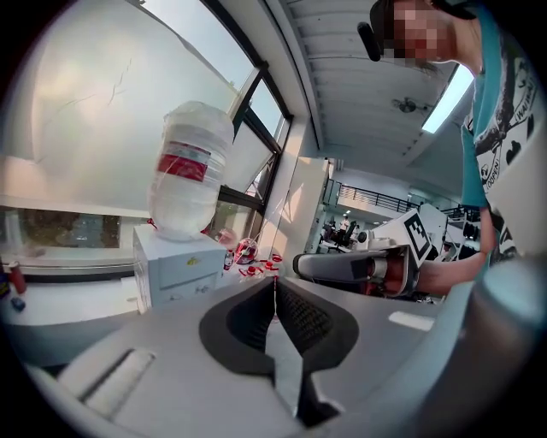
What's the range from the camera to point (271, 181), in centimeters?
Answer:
Around 173.7 cm.
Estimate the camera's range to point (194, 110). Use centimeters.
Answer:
Around 27.8 cm.
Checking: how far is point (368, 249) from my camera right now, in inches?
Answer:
Around 6.3 in.
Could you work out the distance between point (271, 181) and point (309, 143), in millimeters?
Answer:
Around 1054 mm.
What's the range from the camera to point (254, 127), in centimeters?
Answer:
Around 118.3 cm.
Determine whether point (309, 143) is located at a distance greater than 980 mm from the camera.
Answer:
Yes.
